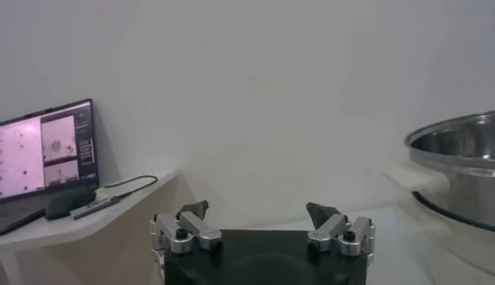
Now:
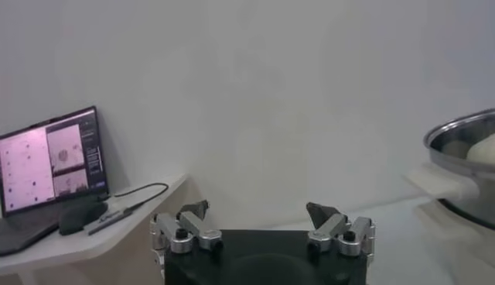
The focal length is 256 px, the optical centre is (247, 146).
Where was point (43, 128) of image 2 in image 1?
[38, 118]
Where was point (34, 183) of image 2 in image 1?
[25, 172]
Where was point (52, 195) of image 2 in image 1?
[42, 185]
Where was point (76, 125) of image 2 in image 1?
[71, 117]
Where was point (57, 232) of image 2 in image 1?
[44, 217]
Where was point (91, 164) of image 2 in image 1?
[83, 155]
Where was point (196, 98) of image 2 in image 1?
[191, 95]
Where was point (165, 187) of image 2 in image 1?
[155, 179]
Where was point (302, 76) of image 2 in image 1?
[294, 78]
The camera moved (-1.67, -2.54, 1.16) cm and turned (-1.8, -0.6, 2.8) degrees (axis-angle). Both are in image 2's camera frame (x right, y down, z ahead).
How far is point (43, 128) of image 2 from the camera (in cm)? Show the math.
In image 1: (38, 118)
Lens distortion: small
Corrected for the turn = (38, 118) rotated by (1.8, 0.6, -2.8) degrees = (40, 120)
Shift in y = 120 - 128 = -8 px, too small to triangulate
Depth ~ 78.4 cm
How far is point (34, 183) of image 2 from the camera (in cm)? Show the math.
In image 1: (25, 172)
Lens distortion: small
Corrected for the turn = (25, 172) rotated by (1.8, 0.6, -2.8) degrees = (32, 174)
Shift in y = 174 - 183 = -9 px, too small to triangulate
Depth ~ 76.9 cm
